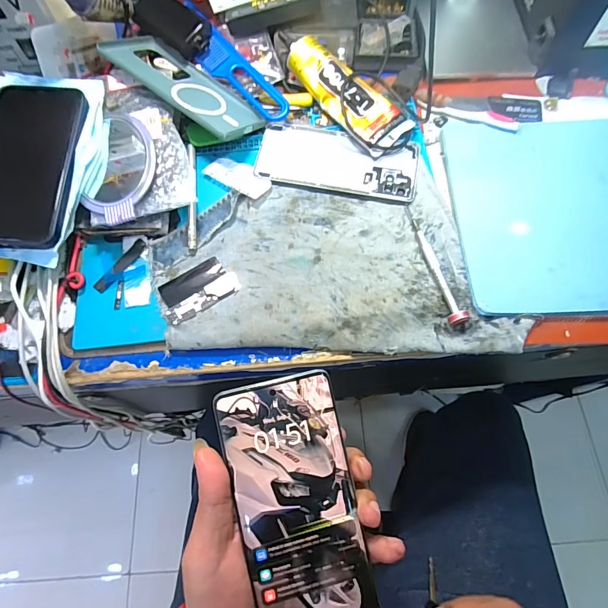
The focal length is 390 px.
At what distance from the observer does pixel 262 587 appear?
237 mm

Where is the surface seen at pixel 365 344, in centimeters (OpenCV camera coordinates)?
(5.3, 3.5, 33.7)

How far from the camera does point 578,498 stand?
1.09 m

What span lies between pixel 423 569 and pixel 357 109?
0.52 metres

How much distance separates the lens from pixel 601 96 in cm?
43.0

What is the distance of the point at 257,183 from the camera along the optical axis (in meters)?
0.39

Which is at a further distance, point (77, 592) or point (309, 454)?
point (77, 592)

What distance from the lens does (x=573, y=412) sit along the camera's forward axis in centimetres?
110.1

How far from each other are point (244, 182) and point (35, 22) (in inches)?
8.92

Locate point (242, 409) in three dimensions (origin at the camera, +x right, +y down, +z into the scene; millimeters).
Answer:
(-38, 66, 243)

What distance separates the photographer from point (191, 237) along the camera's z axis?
369mm

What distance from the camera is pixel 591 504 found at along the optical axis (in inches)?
41.66

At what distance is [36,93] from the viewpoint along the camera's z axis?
1.211 feet

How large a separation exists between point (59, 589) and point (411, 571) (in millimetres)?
1374

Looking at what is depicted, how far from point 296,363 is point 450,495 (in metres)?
0.33

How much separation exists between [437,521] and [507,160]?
0.43m

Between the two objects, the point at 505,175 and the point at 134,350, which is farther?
the point at 505,175

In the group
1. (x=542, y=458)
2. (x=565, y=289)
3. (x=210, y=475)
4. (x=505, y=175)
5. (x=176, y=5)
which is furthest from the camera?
(x=542, y=458)

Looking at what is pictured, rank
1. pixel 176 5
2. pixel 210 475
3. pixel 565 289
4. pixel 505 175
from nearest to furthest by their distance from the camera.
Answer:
pixel 210 475
pixel 565 289
pixel 505 175
pixel 176 5

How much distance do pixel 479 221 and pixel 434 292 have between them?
0.280 feet

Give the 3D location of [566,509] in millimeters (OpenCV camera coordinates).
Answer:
(748, 584, 1117)

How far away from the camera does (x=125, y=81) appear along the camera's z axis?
403 mm

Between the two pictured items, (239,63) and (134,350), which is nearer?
(134,350)
